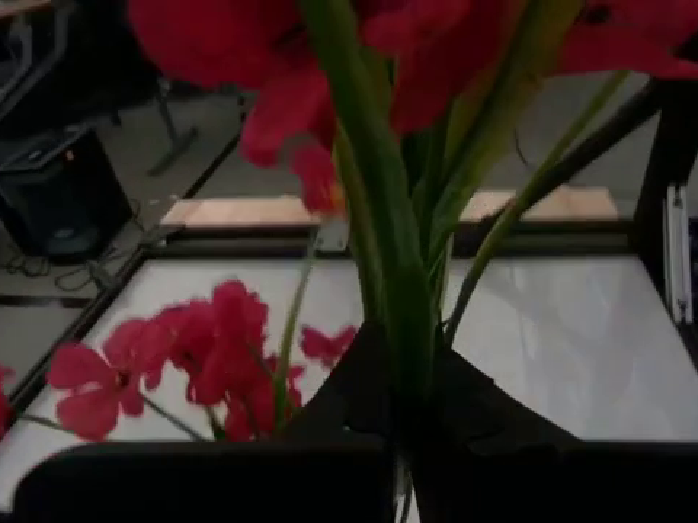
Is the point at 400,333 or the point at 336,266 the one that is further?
the point at 336,266

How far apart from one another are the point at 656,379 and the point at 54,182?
2.493 metres

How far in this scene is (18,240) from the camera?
2.503m

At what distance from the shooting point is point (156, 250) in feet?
2.491

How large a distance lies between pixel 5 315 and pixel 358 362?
2.670m

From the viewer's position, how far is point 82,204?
2.363 m

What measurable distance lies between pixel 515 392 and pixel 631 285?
0.743 ft

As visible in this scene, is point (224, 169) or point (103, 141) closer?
point (224, 169)

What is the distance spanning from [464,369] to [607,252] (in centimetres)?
63.0

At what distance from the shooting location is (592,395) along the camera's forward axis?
45.5 cm

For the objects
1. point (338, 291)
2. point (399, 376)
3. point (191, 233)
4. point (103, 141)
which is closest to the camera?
point (399, 376)

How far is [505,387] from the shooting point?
1.573ft

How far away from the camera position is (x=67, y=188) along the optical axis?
2.265 m

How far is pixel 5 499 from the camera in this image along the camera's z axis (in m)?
0.459

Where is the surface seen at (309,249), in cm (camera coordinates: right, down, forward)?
(-5.8, -1.8, 69.2)

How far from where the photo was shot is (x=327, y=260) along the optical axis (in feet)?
2.274

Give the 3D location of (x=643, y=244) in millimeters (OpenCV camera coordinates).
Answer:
(377, -21, 592)
